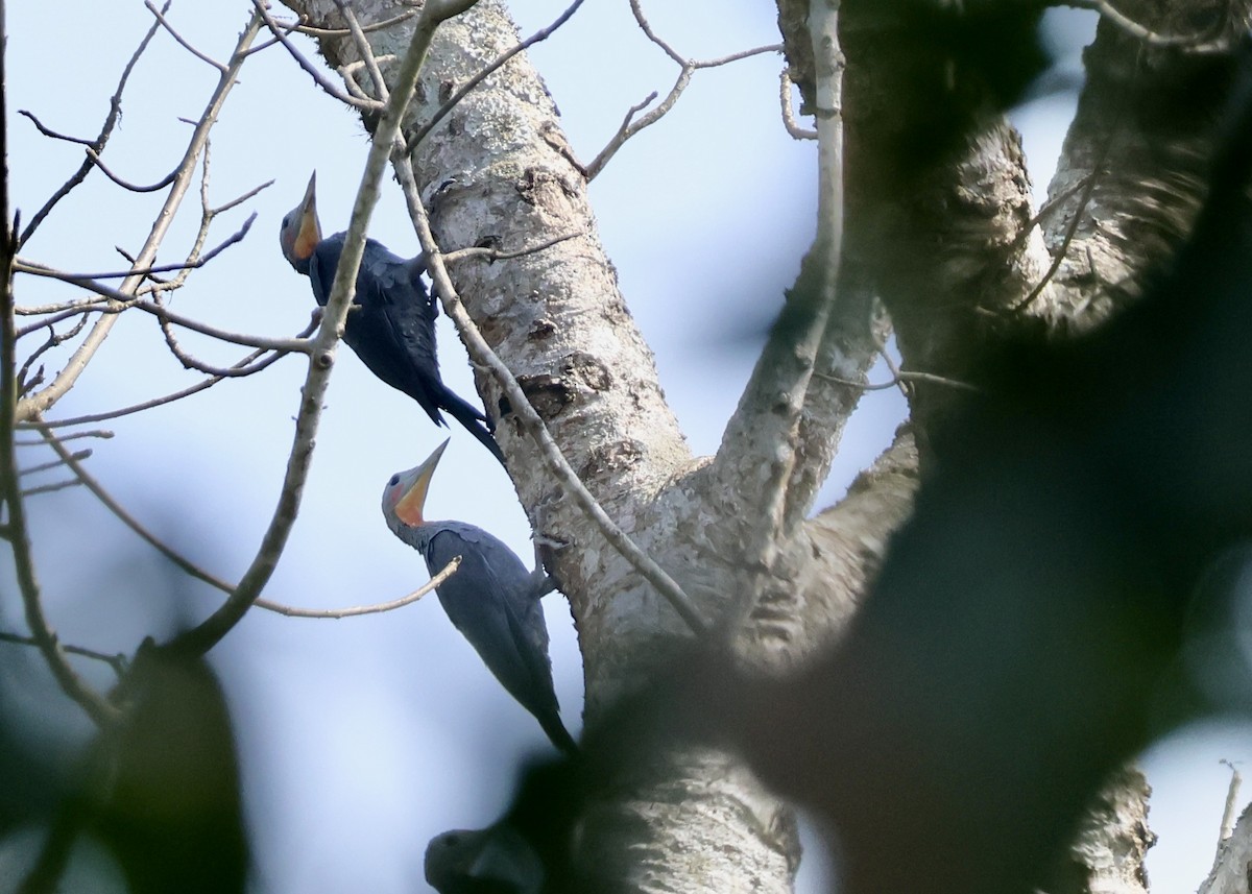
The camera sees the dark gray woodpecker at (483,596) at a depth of 2.51 metres.
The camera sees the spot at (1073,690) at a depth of 1.13 metres.
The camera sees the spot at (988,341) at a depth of 1.13 metres.
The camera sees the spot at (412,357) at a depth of 2.89 metres.
